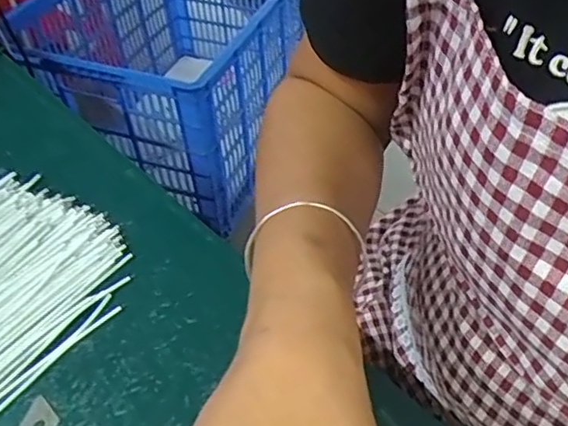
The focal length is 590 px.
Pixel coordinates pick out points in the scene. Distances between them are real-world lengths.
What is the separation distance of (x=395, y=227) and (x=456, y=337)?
0.182 meters

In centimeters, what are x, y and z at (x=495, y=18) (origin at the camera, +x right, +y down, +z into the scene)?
(7.6, -7.0, 20.4)

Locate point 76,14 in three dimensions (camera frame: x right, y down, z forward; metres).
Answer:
(-0.483, -0.466, 1.405)

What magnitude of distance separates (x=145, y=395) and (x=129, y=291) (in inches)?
2.55

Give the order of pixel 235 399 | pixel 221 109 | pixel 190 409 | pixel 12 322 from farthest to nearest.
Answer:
pixel 221 109, pixel 12 322, pixel 190 409, pixel 235 399

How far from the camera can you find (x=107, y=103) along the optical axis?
3.634 feet

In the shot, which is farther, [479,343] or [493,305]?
[479,343]

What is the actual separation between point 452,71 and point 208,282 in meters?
0.185

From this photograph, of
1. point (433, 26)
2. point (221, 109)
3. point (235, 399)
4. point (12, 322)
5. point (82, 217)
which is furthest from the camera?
point (221, 109)

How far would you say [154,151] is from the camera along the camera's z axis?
1179mm

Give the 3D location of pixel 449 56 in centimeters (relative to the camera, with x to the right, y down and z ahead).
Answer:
(6.9, -6.5, 23.8)

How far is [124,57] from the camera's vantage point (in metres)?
1.604

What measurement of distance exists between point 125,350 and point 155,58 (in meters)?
1.460

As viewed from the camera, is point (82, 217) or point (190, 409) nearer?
point (190, 409)

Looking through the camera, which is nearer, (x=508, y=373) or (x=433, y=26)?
(x=433, y=26)

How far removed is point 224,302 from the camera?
33.4 cm

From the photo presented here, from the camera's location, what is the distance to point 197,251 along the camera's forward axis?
36.2 centimetres

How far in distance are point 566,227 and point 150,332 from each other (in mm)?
223

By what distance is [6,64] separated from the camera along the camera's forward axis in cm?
50.7

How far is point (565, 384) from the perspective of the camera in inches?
9.23

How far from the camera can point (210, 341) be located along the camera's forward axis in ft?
1.048

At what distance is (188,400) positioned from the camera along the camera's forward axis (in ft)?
0.986

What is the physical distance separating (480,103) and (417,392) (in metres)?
0.248
